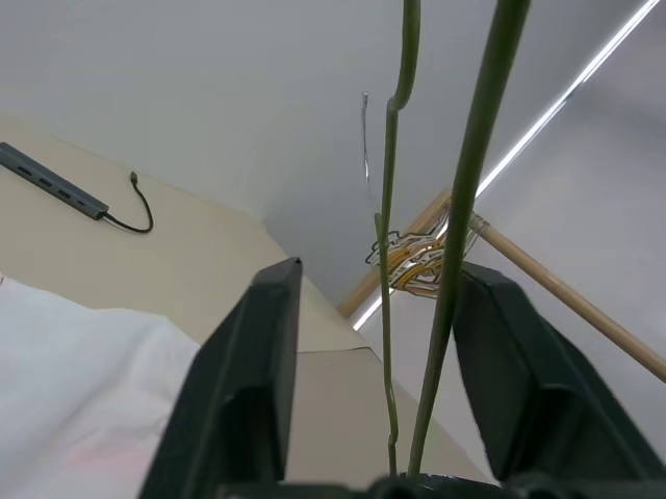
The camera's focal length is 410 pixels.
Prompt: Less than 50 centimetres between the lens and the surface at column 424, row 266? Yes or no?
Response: No

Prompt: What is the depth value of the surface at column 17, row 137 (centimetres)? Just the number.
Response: 47.9

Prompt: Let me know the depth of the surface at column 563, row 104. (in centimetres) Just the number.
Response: 119.1

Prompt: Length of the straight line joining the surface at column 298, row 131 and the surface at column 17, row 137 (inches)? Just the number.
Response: 17.5

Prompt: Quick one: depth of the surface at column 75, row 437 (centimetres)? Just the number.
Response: 22.9

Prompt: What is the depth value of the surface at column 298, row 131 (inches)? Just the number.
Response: 30.9

